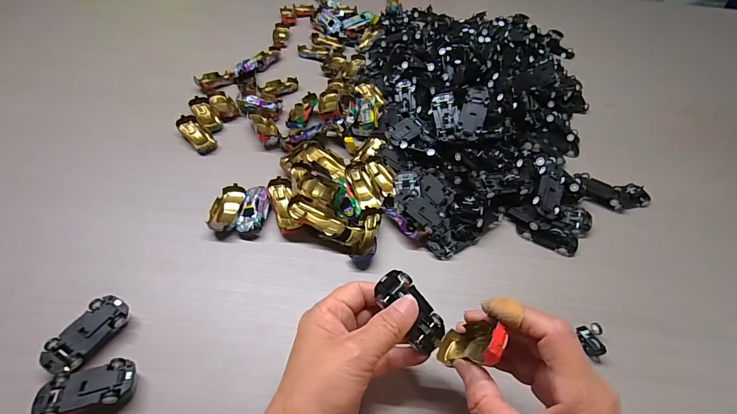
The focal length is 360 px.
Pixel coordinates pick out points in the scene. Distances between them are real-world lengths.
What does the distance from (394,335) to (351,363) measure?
0.123 feet

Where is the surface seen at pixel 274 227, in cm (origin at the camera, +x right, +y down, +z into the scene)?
(-10.3, 2.2, 39.7)

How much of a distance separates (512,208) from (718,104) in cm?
65.8

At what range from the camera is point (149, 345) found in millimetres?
311

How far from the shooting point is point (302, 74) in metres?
0.591

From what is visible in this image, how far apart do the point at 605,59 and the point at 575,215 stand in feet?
2.868

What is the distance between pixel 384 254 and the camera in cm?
38.6

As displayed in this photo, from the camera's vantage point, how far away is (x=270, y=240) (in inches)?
15.24

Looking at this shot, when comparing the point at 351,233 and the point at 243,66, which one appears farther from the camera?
the point at 243,66

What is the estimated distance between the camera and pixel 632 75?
952 millimetres

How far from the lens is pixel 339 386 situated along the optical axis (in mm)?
207

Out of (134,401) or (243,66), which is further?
(243,66)

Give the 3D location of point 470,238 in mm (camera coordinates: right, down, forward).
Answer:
(110, 34, 394)

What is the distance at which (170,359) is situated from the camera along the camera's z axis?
30.6cm

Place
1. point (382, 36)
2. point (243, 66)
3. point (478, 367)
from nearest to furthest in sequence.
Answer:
point (478, 367)
point (243, 66)
point (382, 36)

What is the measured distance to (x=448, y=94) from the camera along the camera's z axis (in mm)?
469

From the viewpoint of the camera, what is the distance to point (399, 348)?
273mm

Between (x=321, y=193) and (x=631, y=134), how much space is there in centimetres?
78.2

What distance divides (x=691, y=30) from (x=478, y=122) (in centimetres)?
97.8

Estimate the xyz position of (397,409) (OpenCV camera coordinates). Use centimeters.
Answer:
(2.3, 16.1, 28.8)

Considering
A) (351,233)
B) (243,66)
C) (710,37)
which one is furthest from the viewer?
(710,37)

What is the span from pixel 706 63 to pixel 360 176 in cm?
98.3

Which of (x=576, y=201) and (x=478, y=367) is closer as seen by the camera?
(x=478, y=367)
